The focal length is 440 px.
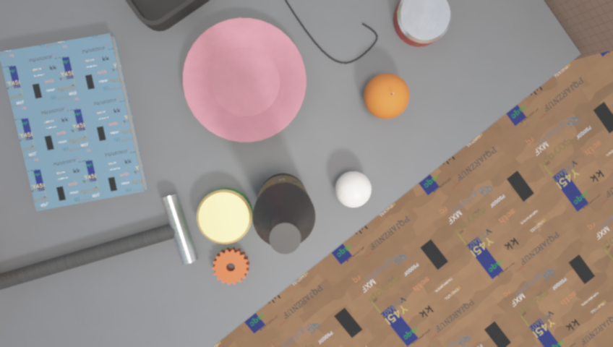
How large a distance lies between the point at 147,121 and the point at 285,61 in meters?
0.24

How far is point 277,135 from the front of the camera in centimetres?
71.0

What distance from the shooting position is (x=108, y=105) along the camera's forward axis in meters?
0.67

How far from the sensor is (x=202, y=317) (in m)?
0.73

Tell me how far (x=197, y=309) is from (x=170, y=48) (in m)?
0.42

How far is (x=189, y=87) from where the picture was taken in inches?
26.75

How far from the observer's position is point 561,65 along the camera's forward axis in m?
0.73

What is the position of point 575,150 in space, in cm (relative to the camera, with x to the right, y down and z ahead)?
(86.7, -7.6, 143.2)

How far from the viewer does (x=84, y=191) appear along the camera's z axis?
67.9 cm

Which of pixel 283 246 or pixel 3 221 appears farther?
pixel 3 221

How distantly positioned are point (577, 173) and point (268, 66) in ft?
3.96

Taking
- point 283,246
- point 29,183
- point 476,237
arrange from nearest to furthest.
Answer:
point 283,246 < point 29,183 < point 476,237

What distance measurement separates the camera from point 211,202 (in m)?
0.68

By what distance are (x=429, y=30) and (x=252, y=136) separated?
31.5 cm

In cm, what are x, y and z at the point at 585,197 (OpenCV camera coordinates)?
(91.2, 7.9, 144.8)

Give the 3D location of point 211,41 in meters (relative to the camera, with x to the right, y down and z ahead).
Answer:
(-0.145, -0.202, 0.679)

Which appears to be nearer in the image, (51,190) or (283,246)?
(283,246)

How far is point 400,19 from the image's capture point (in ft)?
2.21

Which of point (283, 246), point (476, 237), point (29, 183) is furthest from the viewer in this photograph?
point (476, 237)

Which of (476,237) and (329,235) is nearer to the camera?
(329,235)

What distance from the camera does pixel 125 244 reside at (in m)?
0.69

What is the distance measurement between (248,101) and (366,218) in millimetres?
270

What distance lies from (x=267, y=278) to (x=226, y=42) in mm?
382
